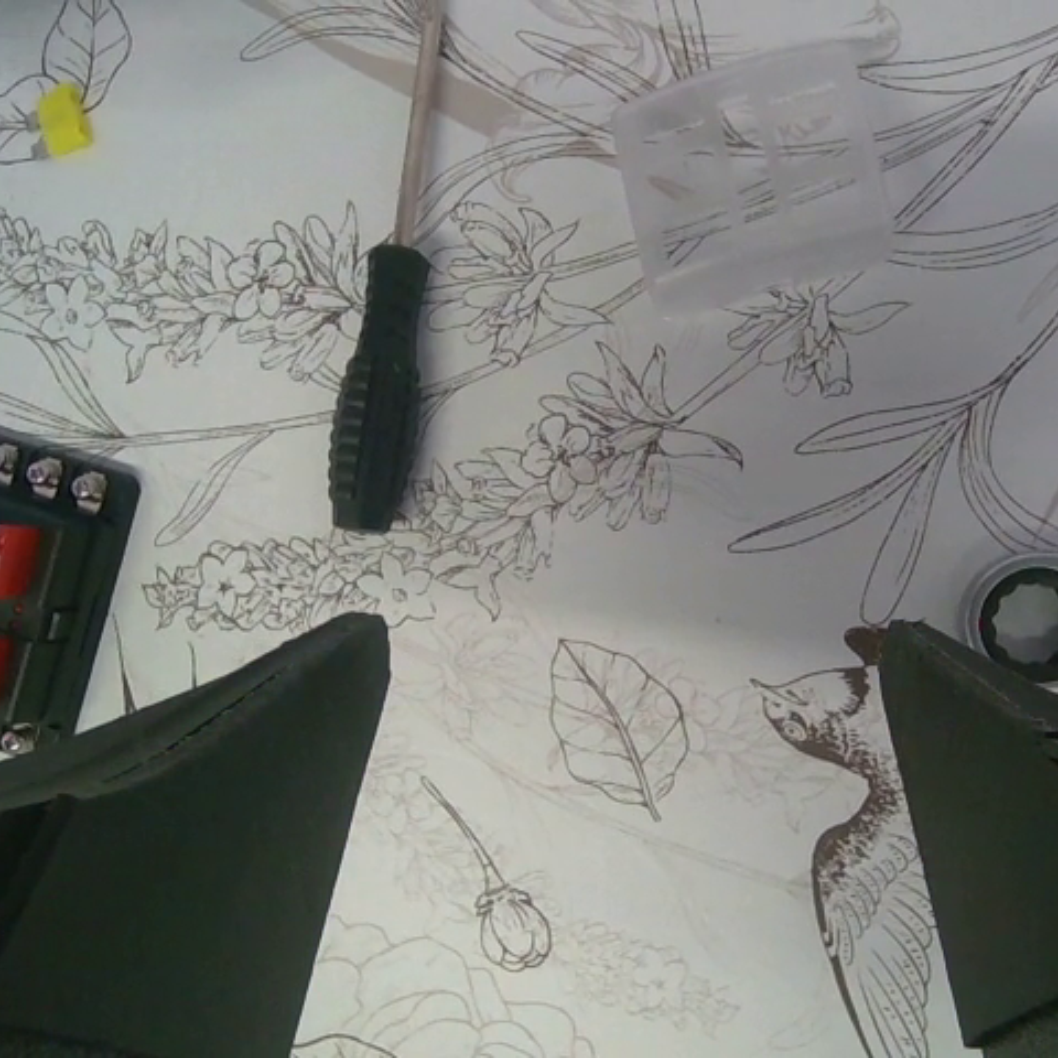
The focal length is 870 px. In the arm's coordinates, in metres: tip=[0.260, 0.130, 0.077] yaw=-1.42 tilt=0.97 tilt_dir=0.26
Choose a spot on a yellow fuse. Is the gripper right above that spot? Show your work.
Yellow fuse: pixel (62, 120)
Where the gripper would land: (671, 627)
Gap right in the image ≈ -0.179 m
Gap up in the image ≈ 0.149 m
Image right, in the arm's axes = (cos(yaw), sin(yaw)) = (cos(-1.42), sin(-1.42)) = (0.150, -0.989)
Image up, in the arm's axes = (-sin(yaw), cos(yaw)) = (0.989, 0.150)
Move = gap right × image right + gap up × image up = -0.179 × (0.150, -0.989) + 0.149 × (0.989, 0.150) = (0.121, 0.199) m
Target = tip + move = (0.260, 0.130) + (0.121, 0.199) = (0.381, 0.329) m
Length of the move = √(0.121² + 0.199²) = 0.233 m
Lined up (within 0.02 m)? 0.233 ≥ 0.02, so no
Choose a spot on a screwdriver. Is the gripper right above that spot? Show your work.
Screwdriver: pixel (378, 408)
Where the gripper would land: (671, 627)
Gap right in the image ≈ -0.072 m
Gap up in the image ≈ 0.054 m
Image right, in the arm's axes = (cos(yaw), sin(yaw)) = (cos(-1.42), sin(-1.42)) = (0.150, -0.989)
Image up, in the arm's axes = (-sin(yaw), cos(yaw)) = (0.989, 0.150)
Move = gap right × image right + gap up × image up = -0.072 × (0.150, -0.989) + 0.054 × (0.989, 0.150) = (0.043, 0.079) m
Target = tip + move = (0.260, 0.130) + (0.043, 0.079) = (0.303, 0.209) m
Length of the move = √(0.043² + 0.079²) = 0.090 m
Lined up (within 0.02 m)? 0.090 ≥ 0.02, so no
